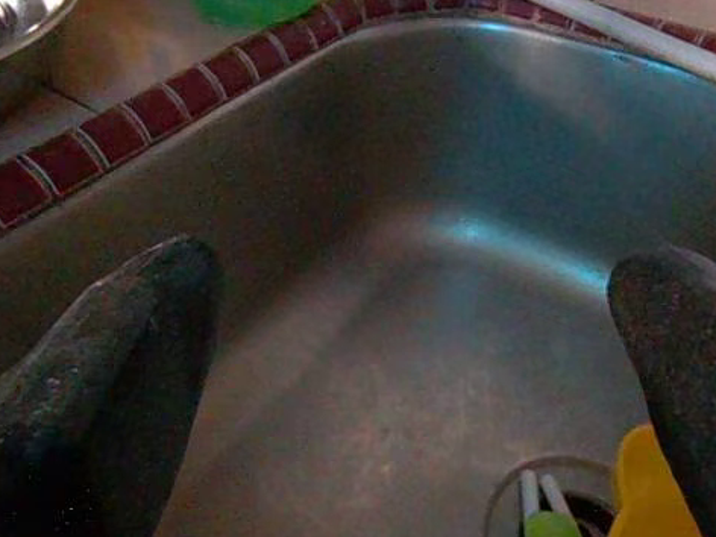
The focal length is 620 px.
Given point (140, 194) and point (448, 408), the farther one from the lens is point (448, 408).
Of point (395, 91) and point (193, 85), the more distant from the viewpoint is point (395, 91).
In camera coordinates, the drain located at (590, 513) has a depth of 27.5 cm.
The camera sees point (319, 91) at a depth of 28.8 cm.
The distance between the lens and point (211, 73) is 24.7 cm.
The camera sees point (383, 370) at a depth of 32.5 cm.
